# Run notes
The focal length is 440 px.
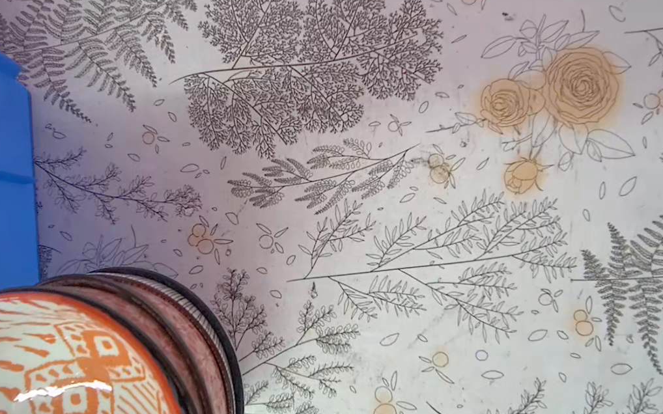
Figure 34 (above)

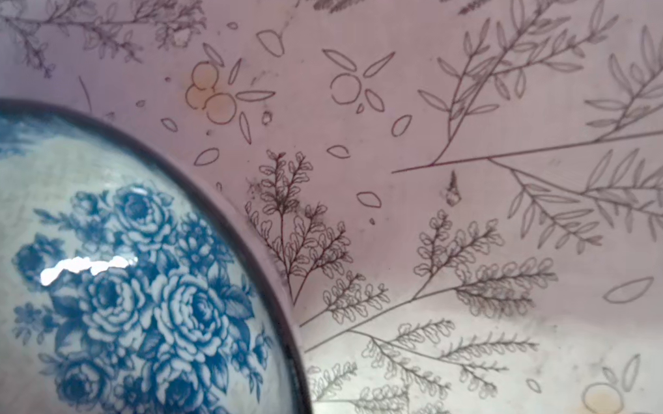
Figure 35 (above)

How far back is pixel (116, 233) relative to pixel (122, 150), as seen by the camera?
4.8 centimetres
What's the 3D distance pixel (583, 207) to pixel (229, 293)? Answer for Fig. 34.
20.5 centimetres
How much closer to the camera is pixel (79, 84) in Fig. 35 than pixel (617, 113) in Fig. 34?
13.2 centimetres
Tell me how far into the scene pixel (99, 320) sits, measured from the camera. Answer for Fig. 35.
13.2 centimetres
